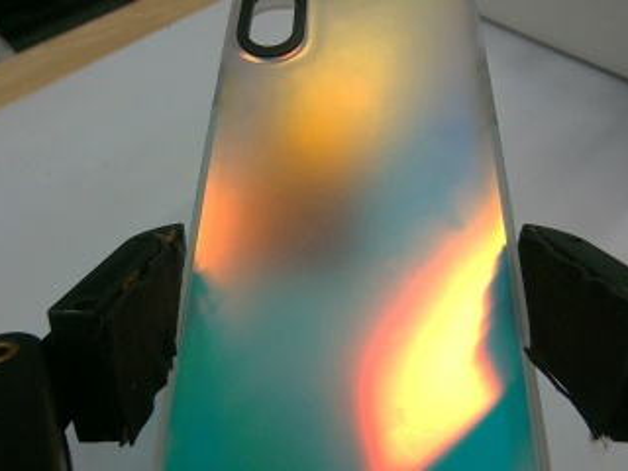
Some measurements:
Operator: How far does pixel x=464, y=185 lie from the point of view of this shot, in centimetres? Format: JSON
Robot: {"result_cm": 8.8}
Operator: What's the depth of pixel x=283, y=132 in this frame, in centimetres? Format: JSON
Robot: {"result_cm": 9.4}
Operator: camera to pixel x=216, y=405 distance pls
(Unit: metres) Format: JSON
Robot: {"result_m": 0.072}
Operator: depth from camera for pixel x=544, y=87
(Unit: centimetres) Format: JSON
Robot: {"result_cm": 30.2}
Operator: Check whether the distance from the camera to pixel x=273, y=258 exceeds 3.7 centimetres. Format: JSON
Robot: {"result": true}
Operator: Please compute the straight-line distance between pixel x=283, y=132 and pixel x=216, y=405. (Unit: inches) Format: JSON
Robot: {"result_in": 2.2}
